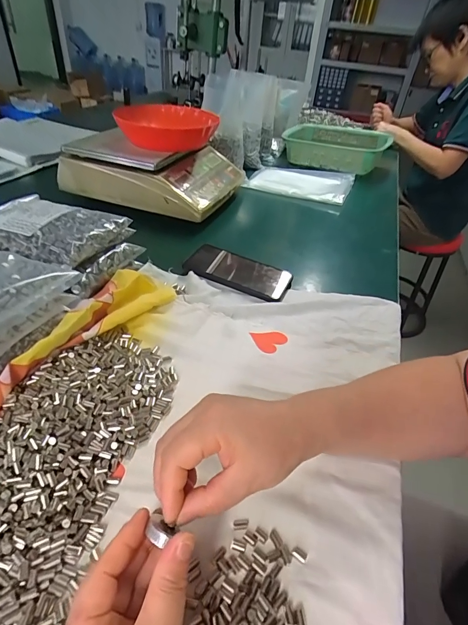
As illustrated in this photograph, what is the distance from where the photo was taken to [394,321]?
48.7 cm

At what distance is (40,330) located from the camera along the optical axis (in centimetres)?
37.2

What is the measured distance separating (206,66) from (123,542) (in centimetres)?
154.4

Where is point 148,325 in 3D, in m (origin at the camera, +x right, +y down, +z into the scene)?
(-0.109, 0.016, 0.441)

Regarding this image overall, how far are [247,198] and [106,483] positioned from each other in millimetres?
710

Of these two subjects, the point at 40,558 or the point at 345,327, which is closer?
the point at 40,558

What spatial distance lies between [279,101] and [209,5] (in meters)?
0.46

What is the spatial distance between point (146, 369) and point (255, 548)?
0.665ft

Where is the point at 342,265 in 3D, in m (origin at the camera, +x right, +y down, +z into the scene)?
(0.192, -0.083, 0.616)

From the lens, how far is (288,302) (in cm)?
49.3

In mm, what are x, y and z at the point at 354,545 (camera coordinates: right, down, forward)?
(93, 179, 268)

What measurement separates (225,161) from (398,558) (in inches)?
30.52

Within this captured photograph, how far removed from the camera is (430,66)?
104.5 centimetres

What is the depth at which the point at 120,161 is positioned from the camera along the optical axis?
2.102 ft

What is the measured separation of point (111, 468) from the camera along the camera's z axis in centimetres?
30.2

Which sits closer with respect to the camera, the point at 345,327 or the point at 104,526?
the point at 104,526

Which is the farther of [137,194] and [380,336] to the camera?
[137,194]

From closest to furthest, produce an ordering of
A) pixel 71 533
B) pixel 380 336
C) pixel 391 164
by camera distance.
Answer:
pixel 71 533 → pixel 380 336 → pixel 391 164

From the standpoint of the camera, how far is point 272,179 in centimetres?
88.9

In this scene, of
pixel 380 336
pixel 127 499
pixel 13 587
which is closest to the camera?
pixel 13 587

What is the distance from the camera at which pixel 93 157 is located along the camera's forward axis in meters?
0.65

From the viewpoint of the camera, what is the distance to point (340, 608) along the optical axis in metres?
0.24

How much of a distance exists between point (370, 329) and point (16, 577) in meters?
0.44
